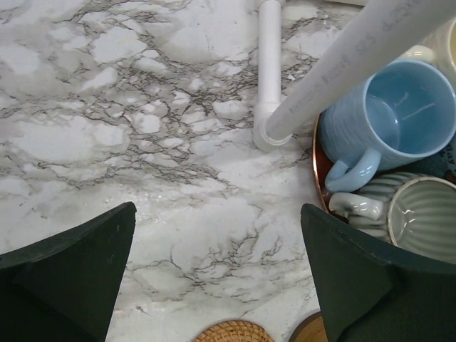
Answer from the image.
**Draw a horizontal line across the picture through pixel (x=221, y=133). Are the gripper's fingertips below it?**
yes

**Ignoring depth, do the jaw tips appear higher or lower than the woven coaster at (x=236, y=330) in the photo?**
higher

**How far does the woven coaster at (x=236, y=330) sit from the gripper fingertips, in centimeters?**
19.8 centimeters

